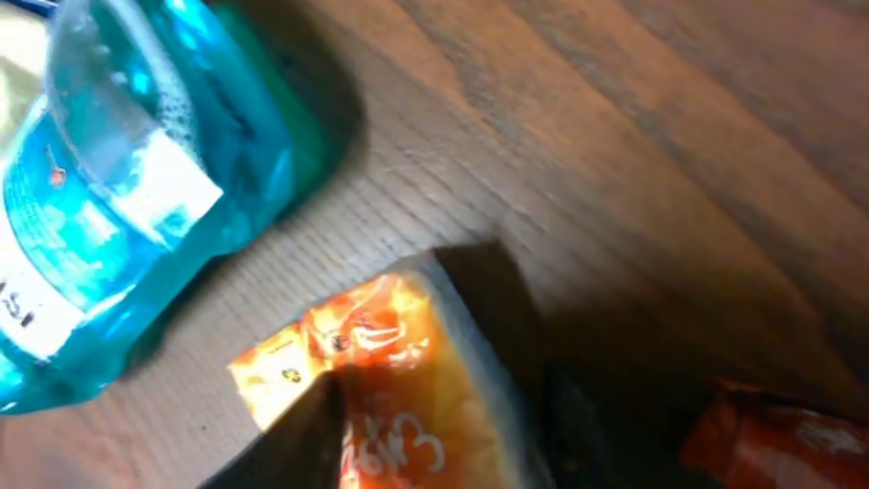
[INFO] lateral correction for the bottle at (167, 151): left
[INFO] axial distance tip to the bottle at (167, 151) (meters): 0.018
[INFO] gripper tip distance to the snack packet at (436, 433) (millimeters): 16
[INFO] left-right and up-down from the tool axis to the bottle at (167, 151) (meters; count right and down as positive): [-0.054, -0.051]
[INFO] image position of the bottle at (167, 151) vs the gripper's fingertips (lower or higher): higher
